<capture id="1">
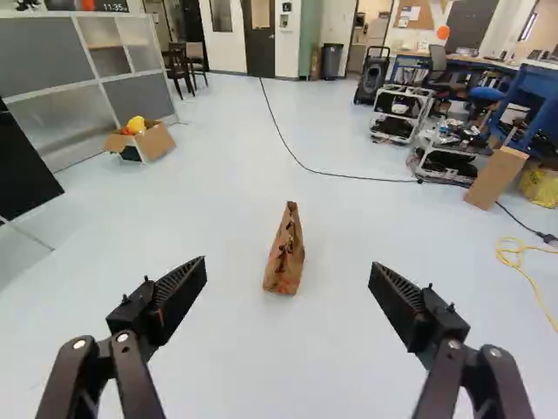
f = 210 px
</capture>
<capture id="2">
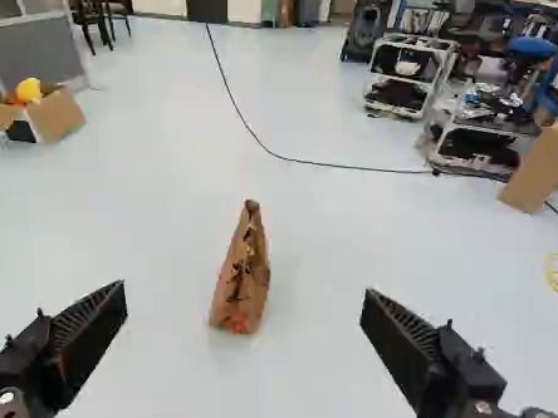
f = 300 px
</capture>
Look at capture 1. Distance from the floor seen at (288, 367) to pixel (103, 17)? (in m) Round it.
3.2m
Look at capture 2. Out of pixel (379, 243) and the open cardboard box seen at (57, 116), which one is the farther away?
the open cardboard box seen at (57, 116)
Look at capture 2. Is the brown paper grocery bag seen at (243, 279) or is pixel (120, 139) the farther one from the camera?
pixel (120, 139)
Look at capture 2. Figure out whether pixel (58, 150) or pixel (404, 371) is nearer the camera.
pixel (404, 371)
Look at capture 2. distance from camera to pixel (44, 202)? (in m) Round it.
1.5m
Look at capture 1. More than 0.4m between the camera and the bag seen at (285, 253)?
yes
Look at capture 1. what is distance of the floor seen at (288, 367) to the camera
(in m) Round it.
0.8m
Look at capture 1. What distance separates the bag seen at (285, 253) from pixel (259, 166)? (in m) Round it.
1.4m
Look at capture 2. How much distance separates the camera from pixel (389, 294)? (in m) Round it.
1.3m
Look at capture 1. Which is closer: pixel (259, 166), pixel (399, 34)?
pixel (259, 166)
